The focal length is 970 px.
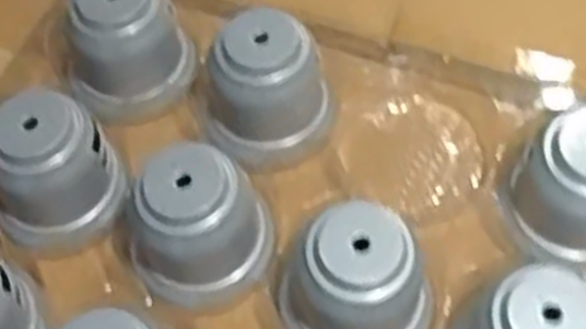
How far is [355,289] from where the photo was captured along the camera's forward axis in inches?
20.87

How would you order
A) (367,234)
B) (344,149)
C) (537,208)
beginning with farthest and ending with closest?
(344,149) → (537,208) → (367,234)

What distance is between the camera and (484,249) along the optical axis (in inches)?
24.53

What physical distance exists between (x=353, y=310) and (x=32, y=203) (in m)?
0.212

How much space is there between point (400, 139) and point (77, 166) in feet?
0.715

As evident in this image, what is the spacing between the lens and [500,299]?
0.524 metres

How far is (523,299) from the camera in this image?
0.518 metres

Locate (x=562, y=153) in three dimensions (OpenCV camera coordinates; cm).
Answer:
(15.4, -0.6, 55.8)

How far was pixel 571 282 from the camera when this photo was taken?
519mm

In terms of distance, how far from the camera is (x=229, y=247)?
0.594 meters

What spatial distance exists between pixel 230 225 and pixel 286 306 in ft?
0.236

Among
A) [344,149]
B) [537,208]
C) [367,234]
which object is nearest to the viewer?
[367,234]

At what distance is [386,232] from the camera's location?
0.539 metres

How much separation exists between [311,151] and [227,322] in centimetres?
12.8

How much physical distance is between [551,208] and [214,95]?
231 mm

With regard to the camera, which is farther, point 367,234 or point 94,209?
point 94,209

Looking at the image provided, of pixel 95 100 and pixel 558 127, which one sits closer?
pixel 558 127

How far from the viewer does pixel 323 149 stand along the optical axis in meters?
0.654

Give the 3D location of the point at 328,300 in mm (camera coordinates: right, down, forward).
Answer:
(19, 74, 535)

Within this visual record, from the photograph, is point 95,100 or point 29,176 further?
point 95,100

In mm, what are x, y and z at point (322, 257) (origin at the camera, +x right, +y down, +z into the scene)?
(16, 51, 536)

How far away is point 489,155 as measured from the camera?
633mm

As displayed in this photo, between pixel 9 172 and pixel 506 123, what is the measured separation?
12.78 inches
